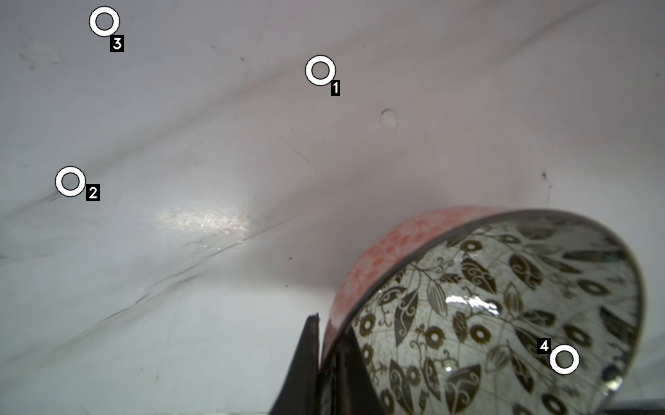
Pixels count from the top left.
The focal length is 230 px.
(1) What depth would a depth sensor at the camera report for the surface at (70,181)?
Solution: 103 millimetres
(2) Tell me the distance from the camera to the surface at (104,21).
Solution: 88 millimetres
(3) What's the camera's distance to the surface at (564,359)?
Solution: 105 millimetres
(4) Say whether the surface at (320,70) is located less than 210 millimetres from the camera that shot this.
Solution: yep
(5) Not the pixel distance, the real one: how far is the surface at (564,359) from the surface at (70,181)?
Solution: 234 millimetres
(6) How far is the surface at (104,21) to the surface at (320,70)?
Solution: 83 millimetres
